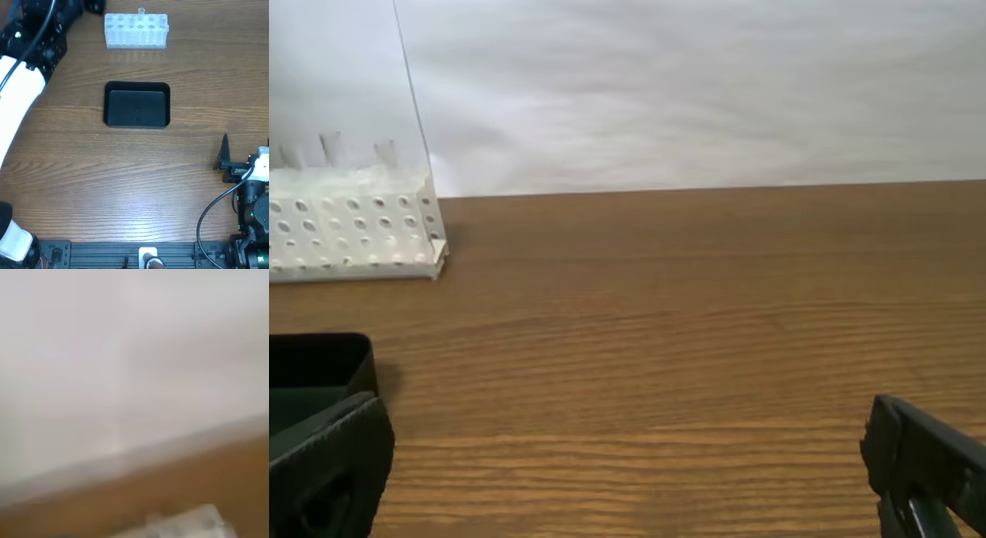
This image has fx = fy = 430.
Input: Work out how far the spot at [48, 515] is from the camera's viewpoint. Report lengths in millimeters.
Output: 498 mm.
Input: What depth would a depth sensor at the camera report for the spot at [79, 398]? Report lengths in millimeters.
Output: 445 mm.
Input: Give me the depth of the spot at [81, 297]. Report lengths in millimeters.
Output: 361 mm.
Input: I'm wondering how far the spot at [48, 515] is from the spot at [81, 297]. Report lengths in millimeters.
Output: 267 mm.
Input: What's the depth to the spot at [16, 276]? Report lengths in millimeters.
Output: 326 mm.
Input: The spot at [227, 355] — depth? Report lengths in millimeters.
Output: 482 mm.
